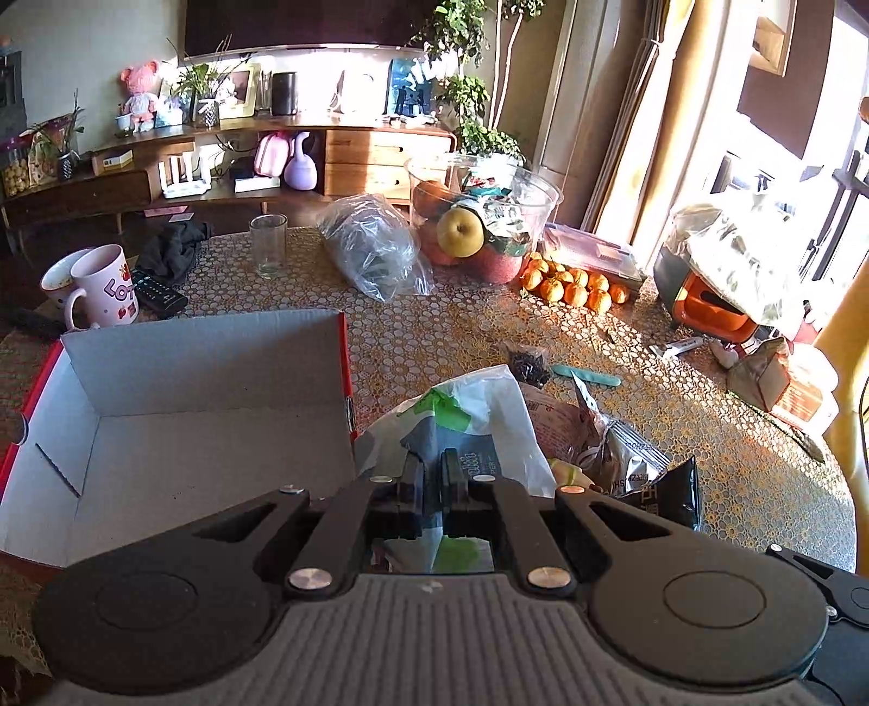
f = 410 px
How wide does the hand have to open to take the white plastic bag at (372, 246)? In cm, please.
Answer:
10.4 centimeters
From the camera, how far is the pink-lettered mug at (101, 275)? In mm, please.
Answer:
354 millimeters
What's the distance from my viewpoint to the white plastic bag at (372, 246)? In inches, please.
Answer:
19.0 inches
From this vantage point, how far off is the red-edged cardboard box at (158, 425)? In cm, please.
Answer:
32.6 centimeters
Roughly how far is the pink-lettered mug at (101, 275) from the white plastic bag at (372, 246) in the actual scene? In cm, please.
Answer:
34.5 centimeters
